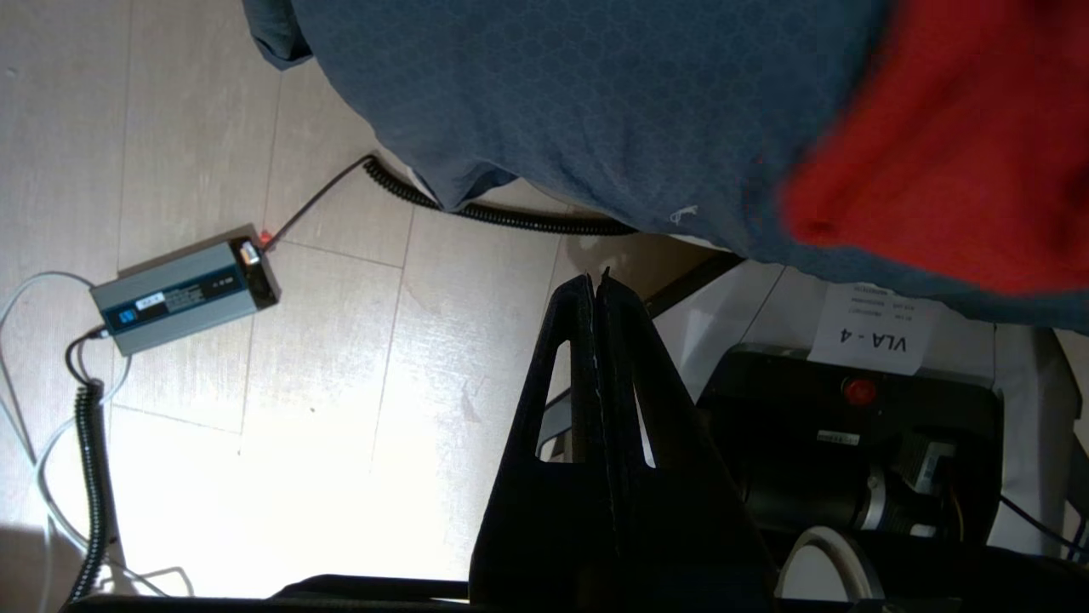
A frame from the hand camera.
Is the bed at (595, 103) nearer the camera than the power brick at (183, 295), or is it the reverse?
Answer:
The bed.
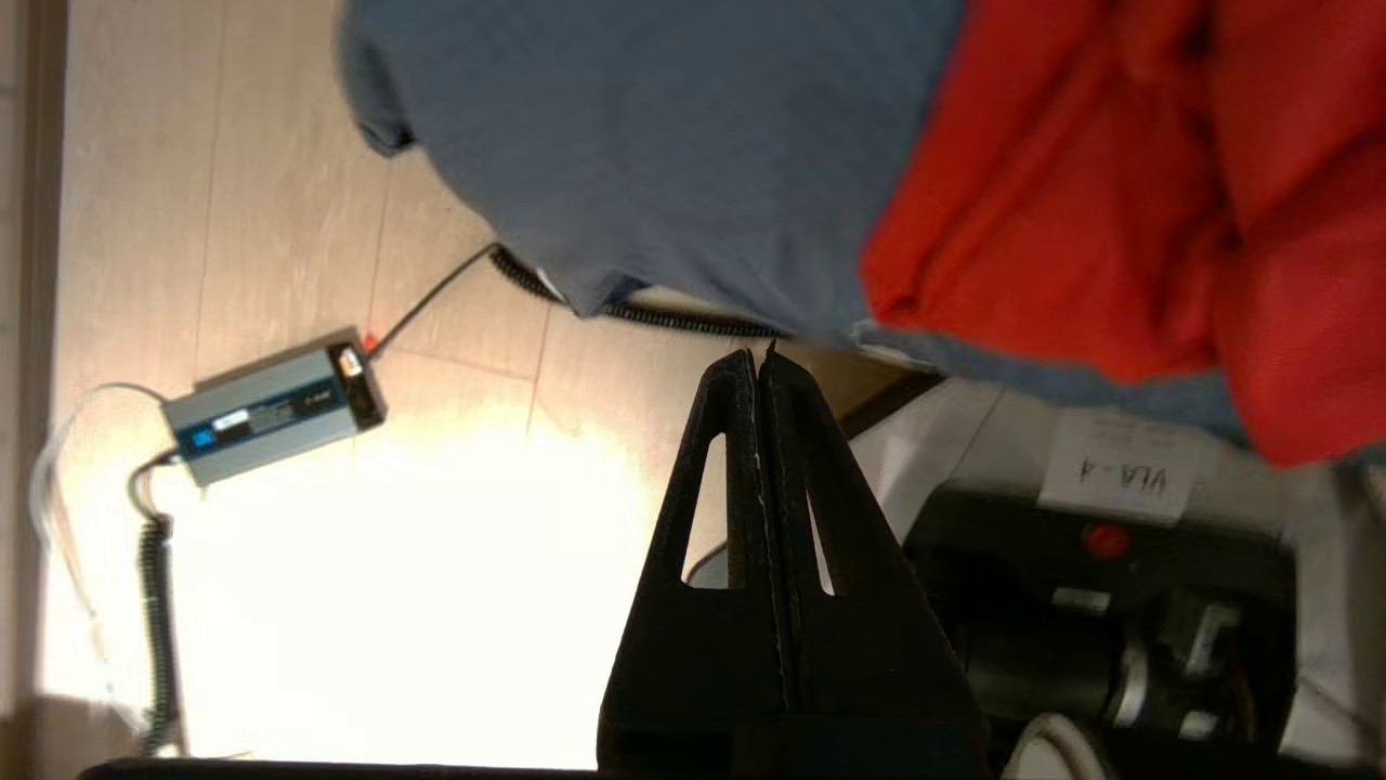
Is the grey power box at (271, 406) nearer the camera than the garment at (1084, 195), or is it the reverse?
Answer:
The garment.
